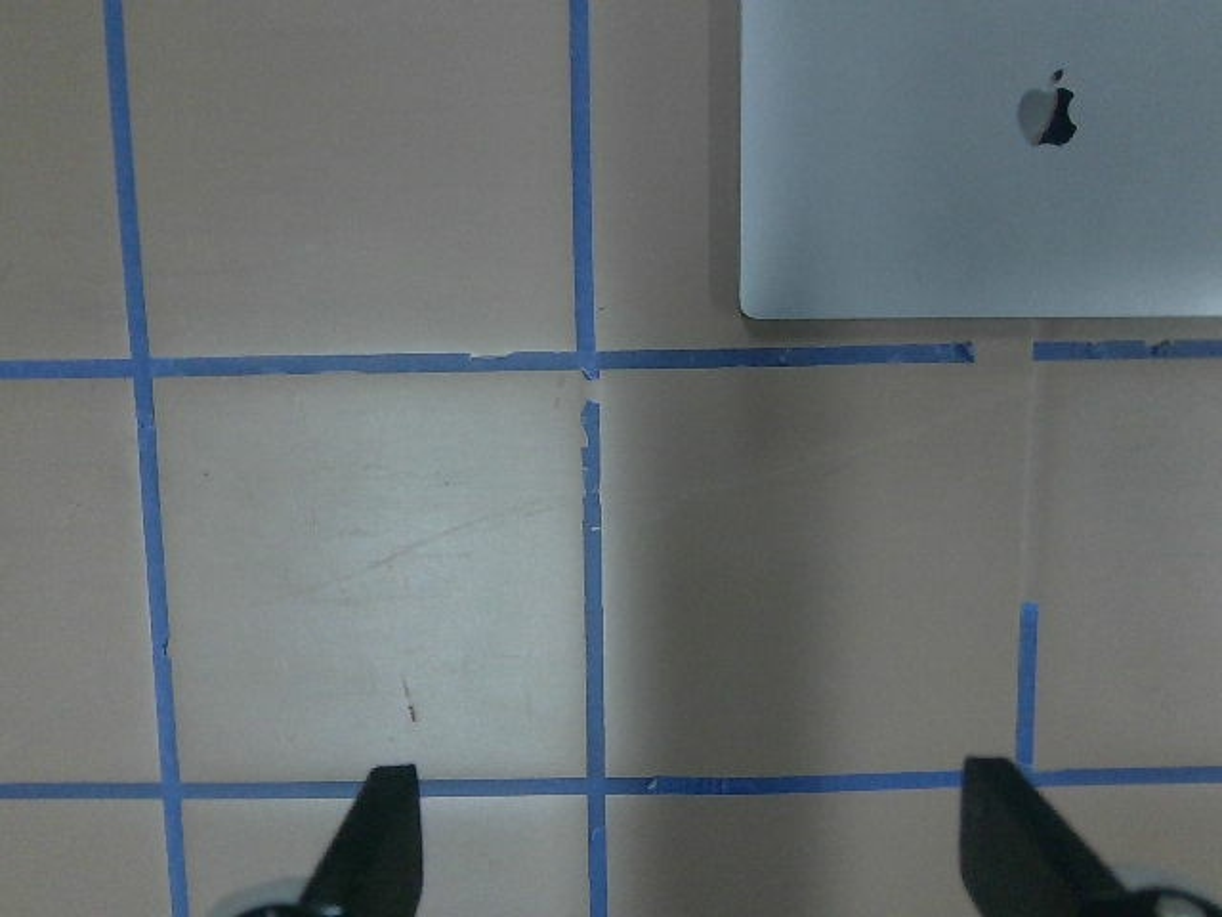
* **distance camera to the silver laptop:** 46cm.
